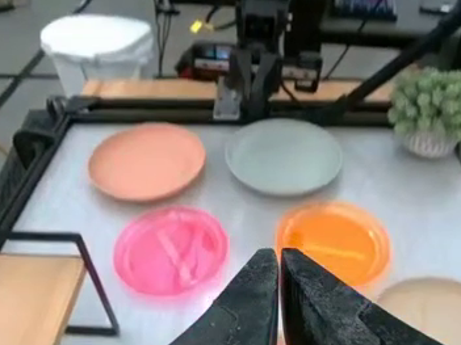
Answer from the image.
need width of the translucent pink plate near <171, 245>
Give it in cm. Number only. 15.6
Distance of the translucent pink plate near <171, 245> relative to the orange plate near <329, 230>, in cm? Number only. 22.9
